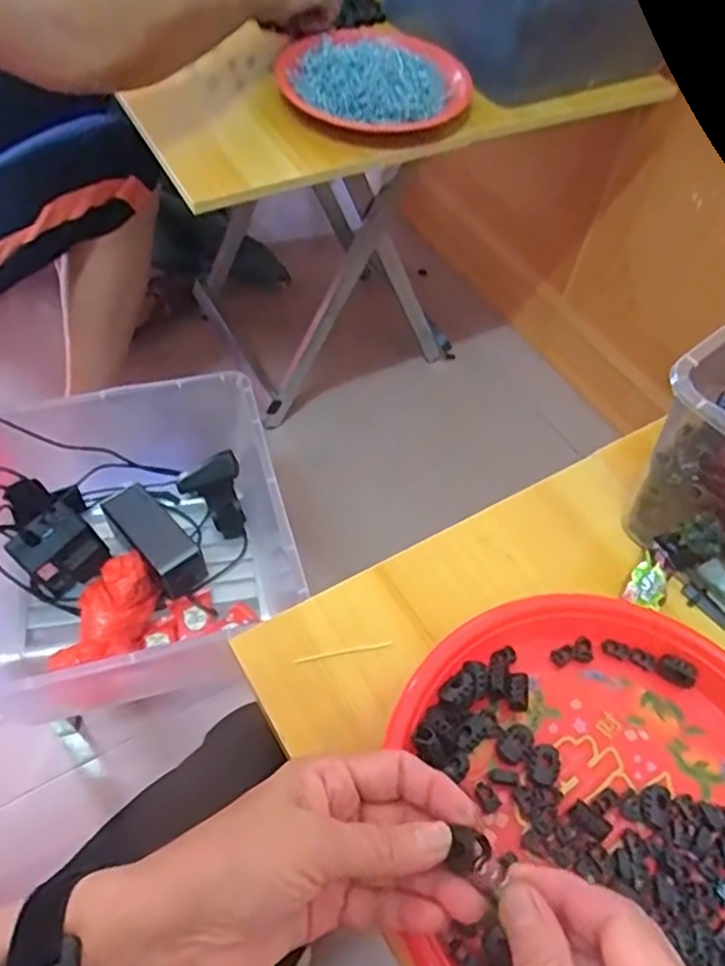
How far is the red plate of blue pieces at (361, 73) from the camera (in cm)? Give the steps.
Edges: (275, 79), (472, 79)
Actual size ~ 20.6 cm
Size in the image = 472 - 275 = 197 px
Focal length ~ 700 px
Distance = focal length * actual size / size in the image = 700 * 20.6 / 197 = 73.2 cm
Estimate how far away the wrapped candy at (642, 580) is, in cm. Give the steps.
Edges: (658, 550), (640, 606)
Actual size ~ 3.8 cm
Size in the image = sqrt((658 - 640)**2 + (606 - 550)**2) = 59 px
Distance = focal length * actual size / size in the image = 700 * 3.8 / 59 = 45.1 cm
